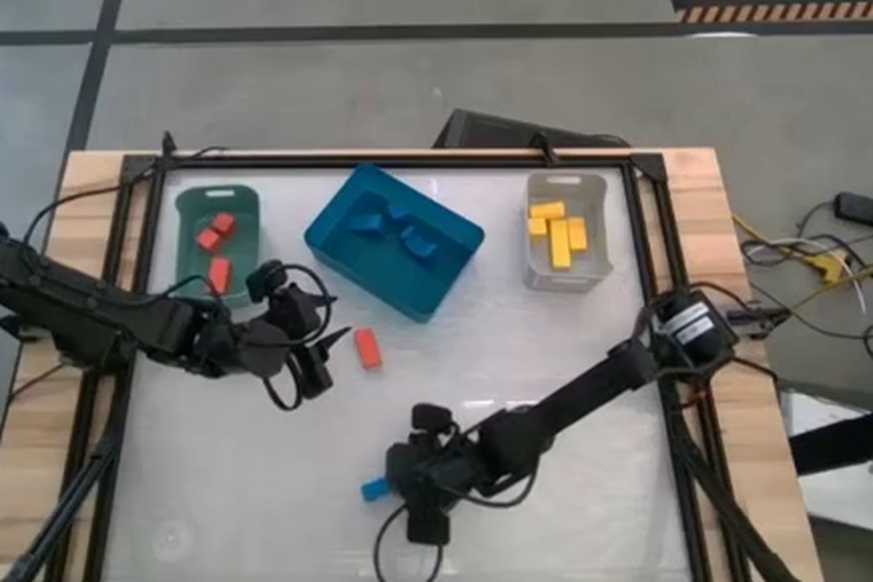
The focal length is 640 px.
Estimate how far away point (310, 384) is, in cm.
80.7
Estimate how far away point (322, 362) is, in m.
0.81
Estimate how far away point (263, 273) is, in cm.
84.0
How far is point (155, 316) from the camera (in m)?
0.73
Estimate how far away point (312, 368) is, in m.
0.81
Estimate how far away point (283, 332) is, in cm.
78.2
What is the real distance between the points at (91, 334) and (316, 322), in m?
0.34
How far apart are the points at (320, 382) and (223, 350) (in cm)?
14.3
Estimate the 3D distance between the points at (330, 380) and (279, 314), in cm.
10.7
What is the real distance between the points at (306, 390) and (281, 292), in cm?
13.6
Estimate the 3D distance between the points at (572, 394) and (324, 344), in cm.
31.4
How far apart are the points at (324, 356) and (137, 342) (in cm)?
23.2
